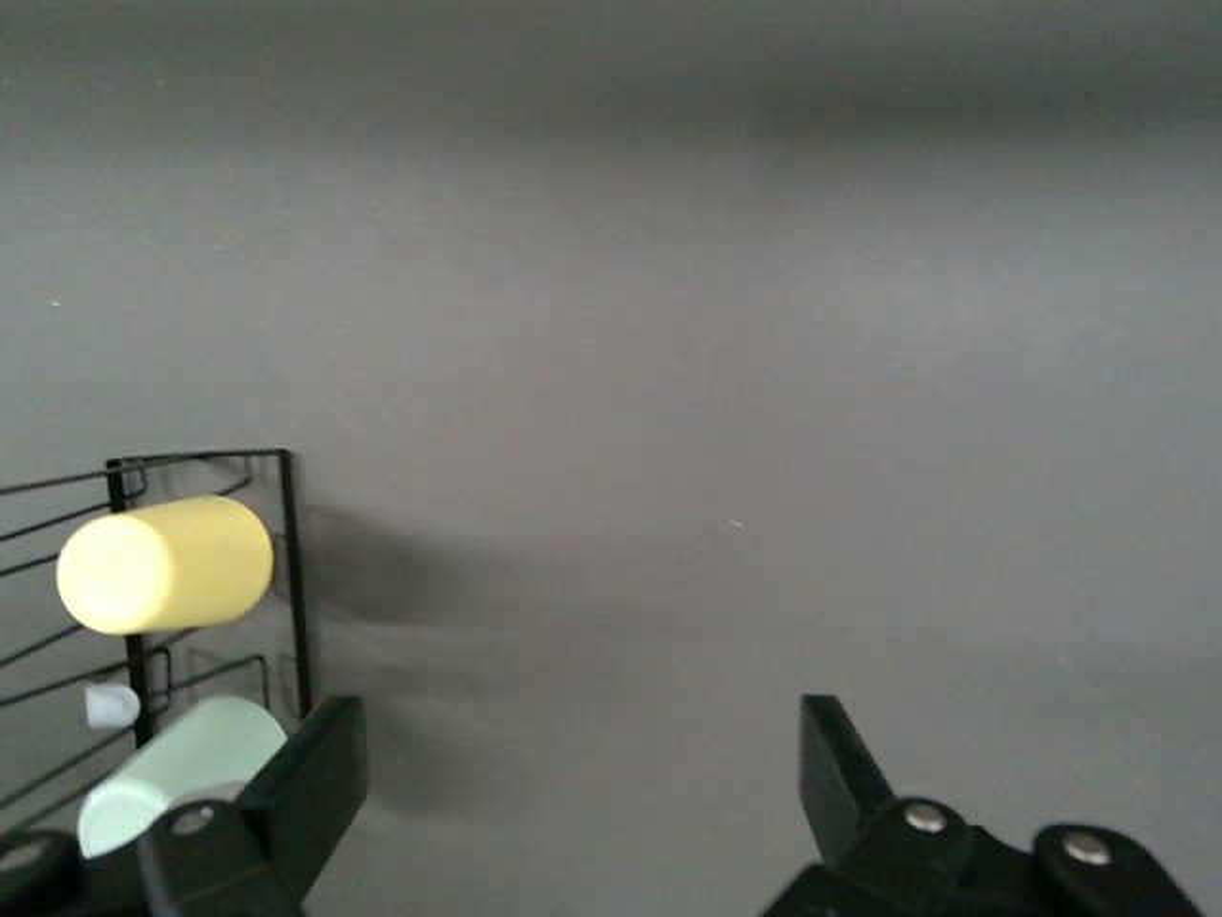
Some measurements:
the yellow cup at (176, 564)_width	2.6 inches.
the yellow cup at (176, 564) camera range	14.8 inches.
